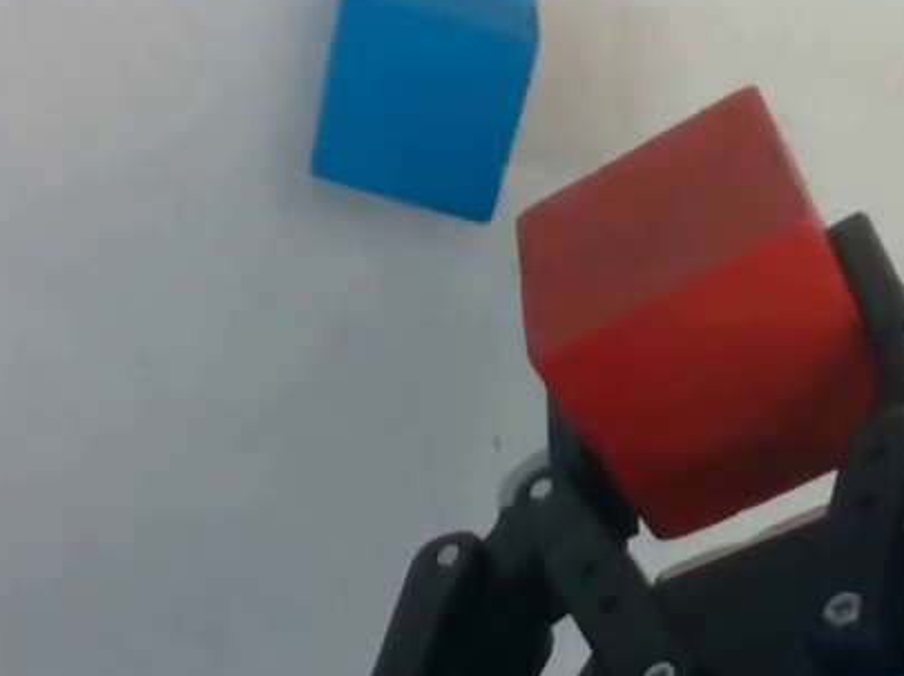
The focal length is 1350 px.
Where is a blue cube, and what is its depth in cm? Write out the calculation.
Location: (436, 47)
Opposite edges: (328, 60), (522, 105)
Span in pixels = √((522 - 328)² + (105 - 60)²) = 199 px
Actual span ≈ 4.9 cm
Depth = focal length · actual span / span in pixels = 1350 · 4.9 / 199 = 33.2 cm
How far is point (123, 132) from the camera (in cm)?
39.3
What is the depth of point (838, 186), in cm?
40.6
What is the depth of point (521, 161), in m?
0.399
